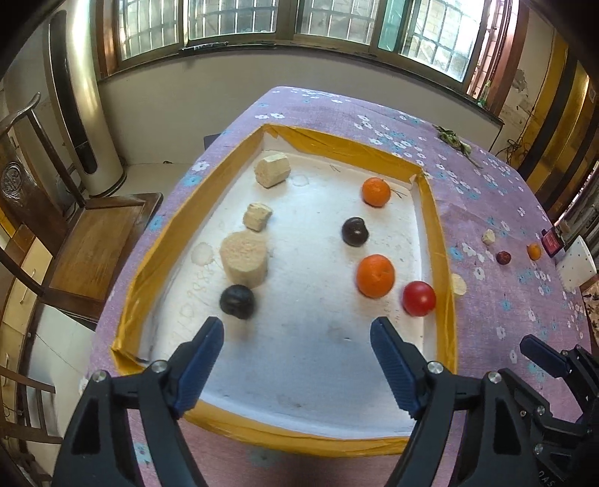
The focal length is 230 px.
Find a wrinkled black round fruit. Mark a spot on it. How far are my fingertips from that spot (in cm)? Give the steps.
Where the fingertips would meet: at (295, 318), depth ≈ 13.1 cm
Wrinkled black round fruit: at (238, 301), depth ≈ 15.5 cm
Forward = object depth - fingertip depth = 15.5 - 13.1 = 2.4 cm
Right of the fingertips ≈ -4.0 cm
Down from the fingertips ≈ -0.4 cm
Total distance = √(forward² + right² + down²) = √(2.4² + (-4.0)² + (-0.4)²) = 4.7 cm
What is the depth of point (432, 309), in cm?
17.0
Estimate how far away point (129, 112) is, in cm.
107.2
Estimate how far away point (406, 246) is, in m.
0.230
